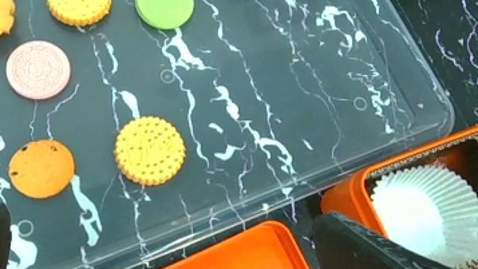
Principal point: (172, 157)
Give the white paper liner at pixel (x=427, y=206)'s location relative to the fingertip point as (x, y, z) in centimeters; axes follow the camera with x forward, y left, z up. 20.0, -17.4, -1.4
Vector, fingertips to the chip cookie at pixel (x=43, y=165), camera axes x forward, y left, z up, centimeters. 20.3, 8.5, 1.4
